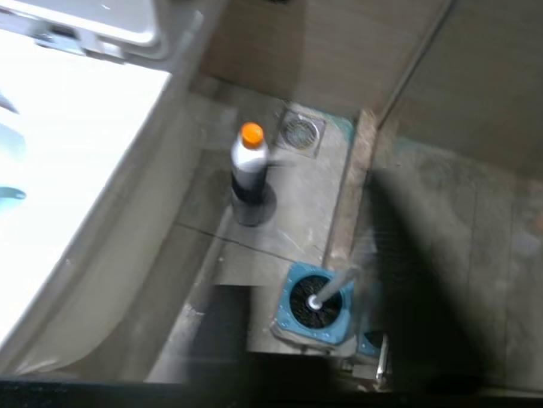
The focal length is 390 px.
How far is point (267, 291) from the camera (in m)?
0.71
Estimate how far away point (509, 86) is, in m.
0.63
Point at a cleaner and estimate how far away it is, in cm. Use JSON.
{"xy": [249, 147], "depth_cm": 54.3}
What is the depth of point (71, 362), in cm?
58.1
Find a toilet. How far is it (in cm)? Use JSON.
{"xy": [47, 131], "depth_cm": 35.7}
